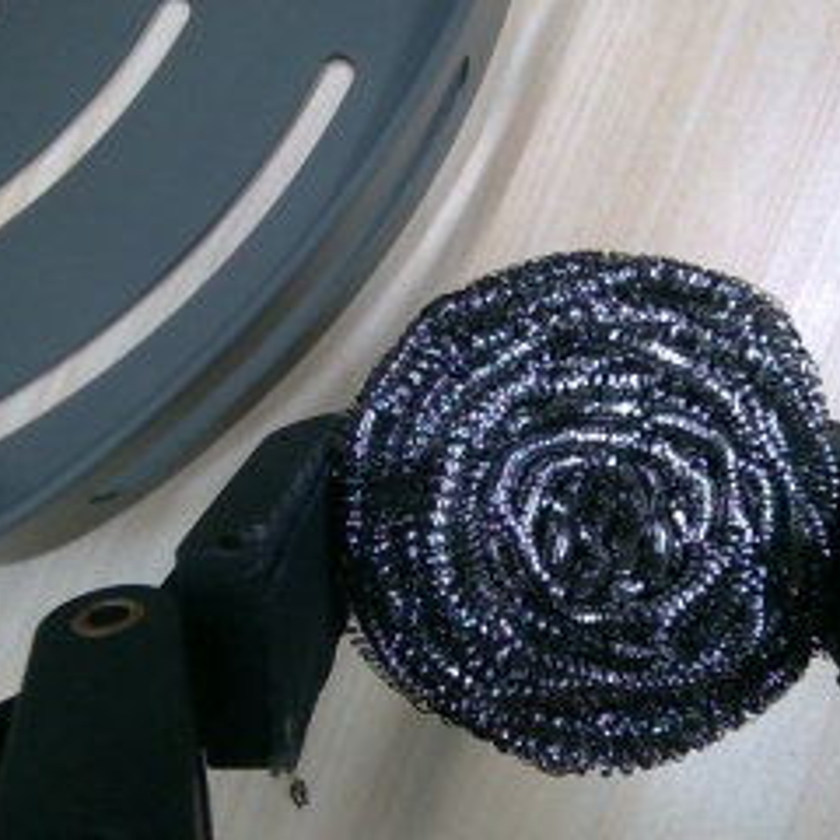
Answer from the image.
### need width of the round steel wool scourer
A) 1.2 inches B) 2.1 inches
B

